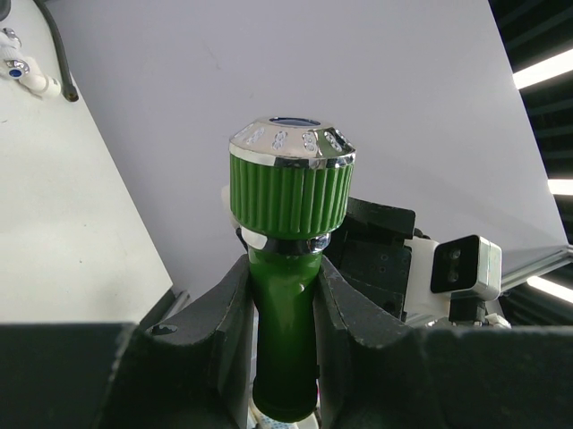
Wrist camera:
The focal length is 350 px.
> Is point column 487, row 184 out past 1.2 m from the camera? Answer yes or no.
No
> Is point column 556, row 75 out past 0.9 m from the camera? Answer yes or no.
Yes
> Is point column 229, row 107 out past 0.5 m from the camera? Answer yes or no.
Yes
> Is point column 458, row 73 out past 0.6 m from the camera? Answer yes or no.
Yes
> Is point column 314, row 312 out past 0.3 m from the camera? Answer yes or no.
No
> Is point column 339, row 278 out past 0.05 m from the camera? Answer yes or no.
Yes
